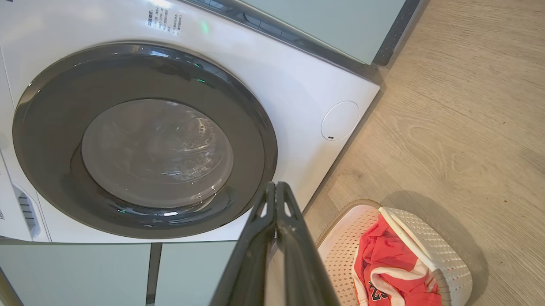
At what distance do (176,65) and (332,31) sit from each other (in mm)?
308

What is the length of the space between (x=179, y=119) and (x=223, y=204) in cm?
24.8

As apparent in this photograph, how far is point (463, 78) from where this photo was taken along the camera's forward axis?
398mm

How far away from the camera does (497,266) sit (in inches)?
12.52

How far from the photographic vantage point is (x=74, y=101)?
0.352 metres

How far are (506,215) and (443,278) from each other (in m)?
0.165

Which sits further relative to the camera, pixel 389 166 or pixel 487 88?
pixel 389 166

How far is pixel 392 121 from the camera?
1.715 ft

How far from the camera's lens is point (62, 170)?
41.4 cm

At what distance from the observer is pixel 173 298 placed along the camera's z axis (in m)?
0.840

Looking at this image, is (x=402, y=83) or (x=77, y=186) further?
(x=402, y=83)

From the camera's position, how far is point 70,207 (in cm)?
45.3

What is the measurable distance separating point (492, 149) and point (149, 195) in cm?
70.5

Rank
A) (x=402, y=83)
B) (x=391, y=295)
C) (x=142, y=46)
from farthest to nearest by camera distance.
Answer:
(x=402, y=83)
(x=391, y=295)
(x=142, y=46)

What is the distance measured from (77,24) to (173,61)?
0.151 meters

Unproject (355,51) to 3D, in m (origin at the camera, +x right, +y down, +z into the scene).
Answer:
(0.181, -0.223, 0.473)

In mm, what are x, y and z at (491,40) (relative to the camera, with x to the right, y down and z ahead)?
(389, -200, 365)

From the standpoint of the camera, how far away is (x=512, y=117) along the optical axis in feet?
1.077

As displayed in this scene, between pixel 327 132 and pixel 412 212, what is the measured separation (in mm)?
260

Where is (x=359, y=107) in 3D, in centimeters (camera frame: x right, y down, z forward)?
(22.0, -11.5, 55.3)

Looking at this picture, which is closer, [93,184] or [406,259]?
[406,259]

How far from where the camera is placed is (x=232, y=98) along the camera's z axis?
405mm

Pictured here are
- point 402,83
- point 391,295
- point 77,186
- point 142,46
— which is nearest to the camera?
point 142,46
